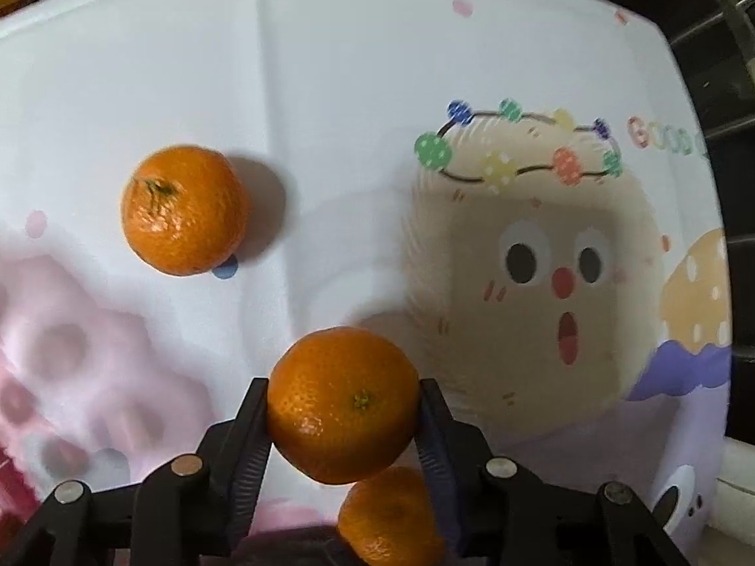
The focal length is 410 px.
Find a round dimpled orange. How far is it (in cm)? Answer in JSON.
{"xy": [343, 403], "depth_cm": 9.8}
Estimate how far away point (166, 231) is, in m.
0.117
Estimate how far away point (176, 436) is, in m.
0.147
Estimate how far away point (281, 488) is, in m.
0.152
